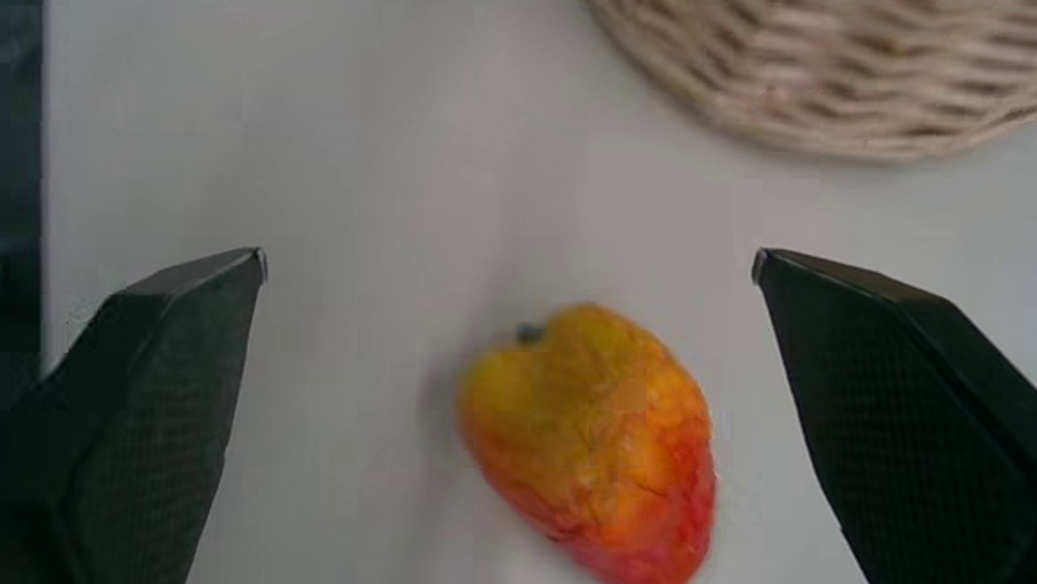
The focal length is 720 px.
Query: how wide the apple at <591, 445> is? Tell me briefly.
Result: 6.1 centimetres, roughly.
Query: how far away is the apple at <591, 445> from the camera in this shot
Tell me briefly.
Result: The apple at <591, 445> sits about 13.9 centimetres away.
